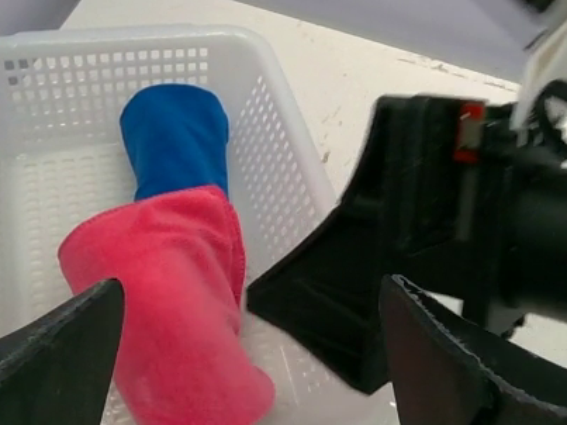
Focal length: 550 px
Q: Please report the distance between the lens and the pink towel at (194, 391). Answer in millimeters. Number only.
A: 307
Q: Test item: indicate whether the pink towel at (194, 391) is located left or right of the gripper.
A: left
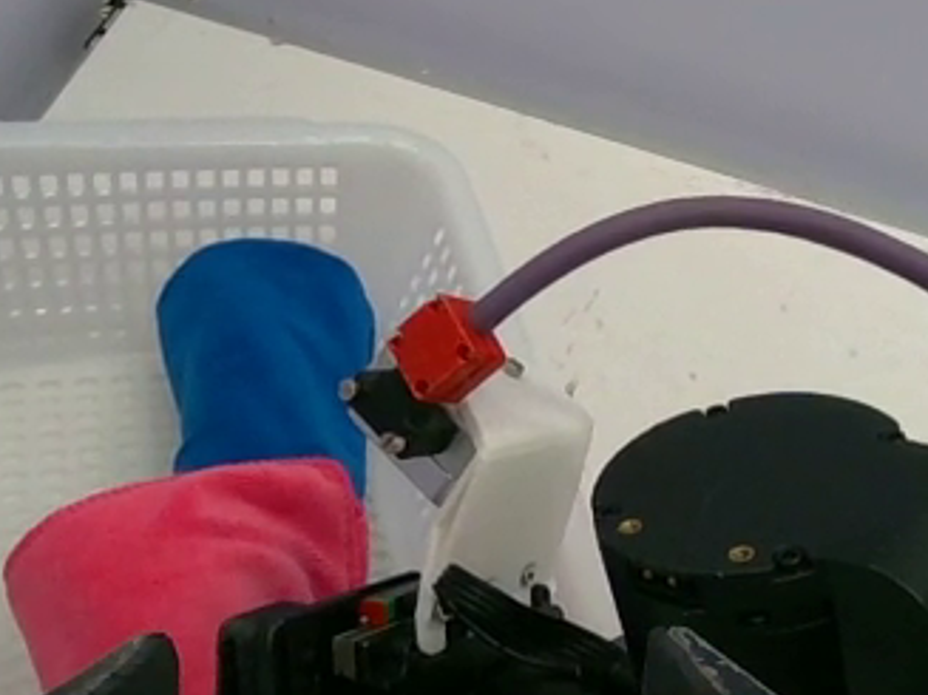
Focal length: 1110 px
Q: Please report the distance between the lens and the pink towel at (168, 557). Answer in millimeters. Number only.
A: 338
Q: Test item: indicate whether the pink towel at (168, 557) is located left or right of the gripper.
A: left
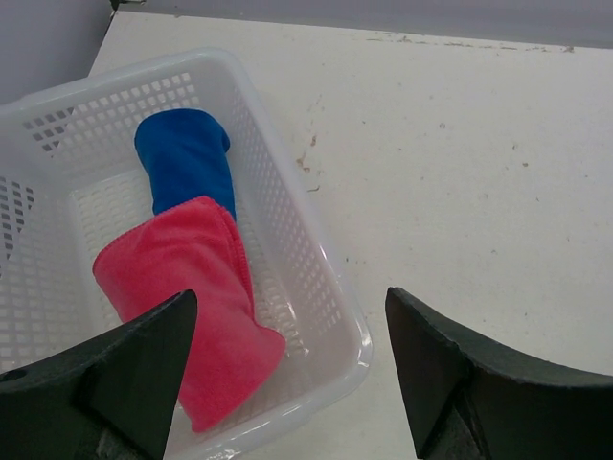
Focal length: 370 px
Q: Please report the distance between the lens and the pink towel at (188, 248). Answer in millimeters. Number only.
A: 295
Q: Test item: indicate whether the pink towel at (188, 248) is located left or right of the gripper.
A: left
